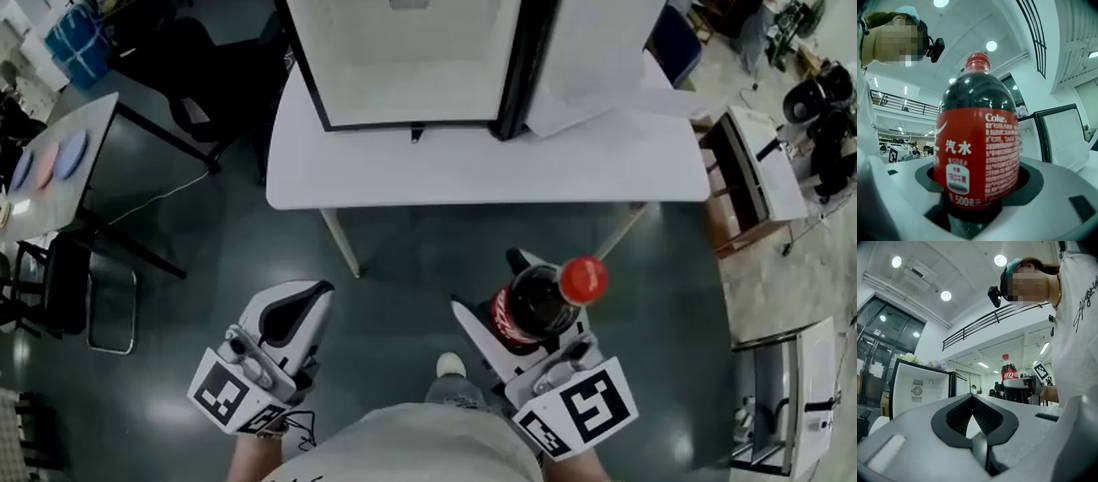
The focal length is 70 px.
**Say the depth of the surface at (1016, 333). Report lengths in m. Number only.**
1.84

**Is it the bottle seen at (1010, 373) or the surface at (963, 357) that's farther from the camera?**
surface at (963, 357)

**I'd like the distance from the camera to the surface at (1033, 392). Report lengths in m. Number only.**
0.20

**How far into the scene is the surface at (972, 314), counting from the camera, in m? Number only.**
3.30

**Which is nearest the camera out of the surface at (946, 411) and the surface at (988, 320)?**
surface at (946, 411)

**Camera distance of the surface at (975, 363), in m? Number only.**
4.30

